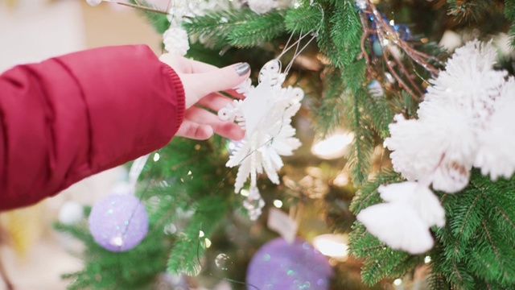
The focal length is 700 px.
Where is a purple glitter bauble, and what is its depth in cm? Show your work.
Pixel: (118, 222)
Edges: (90, 231), (146, 213)
Apparent span = √((146 − 90)² + (231 − 213)²) = 59 px
Real span ≈ 7.1 cm
Distance = focal length × real span / apparent span = 700 × 7.1 / 59 = 84.2 cm
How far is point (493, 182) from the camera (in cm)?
62.5
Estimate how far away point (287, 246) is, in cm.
90.7
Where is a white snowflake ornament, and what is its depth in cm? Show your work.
Pixel: (263, 126)
Edges: (250, 188), (276, 60)
Apparent span = √((276 − 250)² + (188 − 60)²) = 131 px
Real span ≈ 12.6 cm
Distance = focal length × real span / apparent span = 700 × 12.6 / 131 = 67.3 cm
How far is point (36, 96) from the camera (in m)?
0.570
